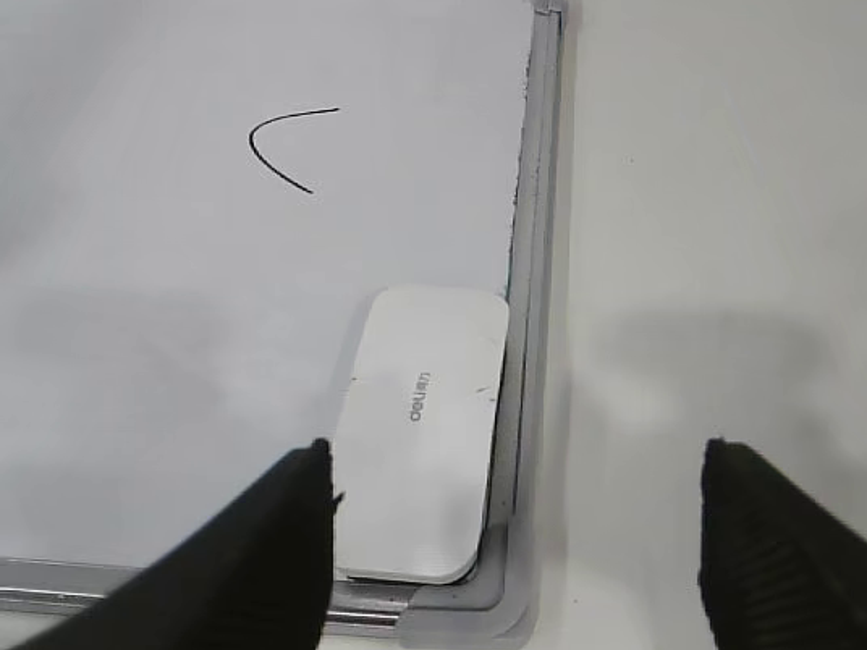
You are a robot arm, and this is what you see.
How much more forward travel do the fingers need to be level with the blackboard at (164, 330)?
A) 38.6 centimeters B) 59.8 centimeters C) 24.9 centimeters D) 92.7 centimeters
C

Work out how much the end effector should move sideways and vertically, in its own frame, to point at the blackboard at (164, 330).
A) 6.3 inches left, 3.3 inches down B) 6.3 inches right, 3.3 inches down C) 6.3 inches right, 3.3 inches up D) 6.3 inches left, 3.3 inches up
A

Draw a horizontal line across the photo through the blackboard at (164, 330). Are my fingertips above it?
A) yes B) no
B

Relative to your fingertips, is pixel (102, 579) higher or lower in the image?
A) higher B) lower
B

